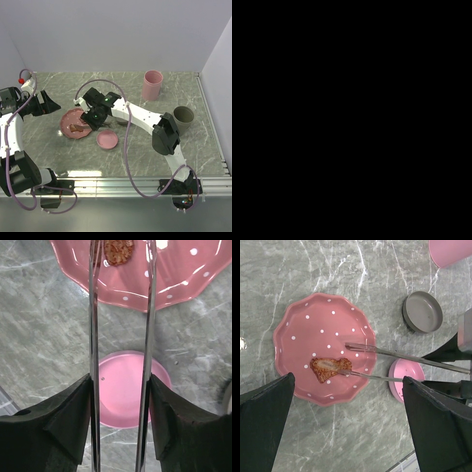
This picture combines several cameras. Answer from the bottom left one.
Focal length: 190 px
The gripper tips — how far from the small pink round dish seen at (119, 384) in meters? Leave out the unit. 0.113
